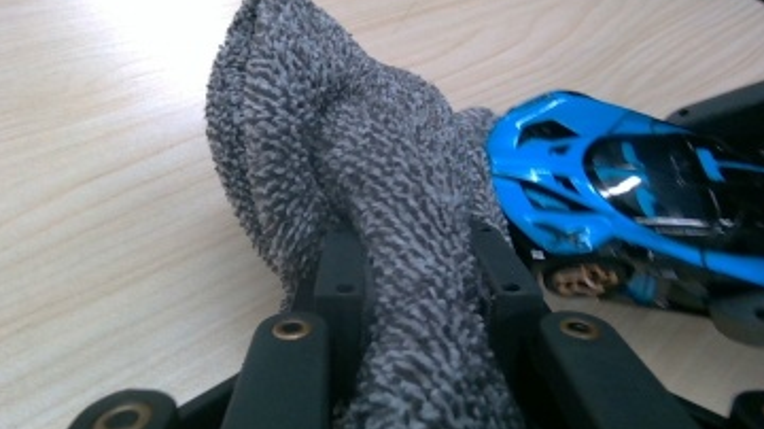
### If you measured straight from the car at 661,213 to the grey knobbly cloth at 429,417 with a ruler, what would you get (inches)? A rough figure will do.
4

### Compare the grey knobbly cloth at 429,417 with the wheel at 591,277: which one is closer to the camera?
grey knobbly cloth

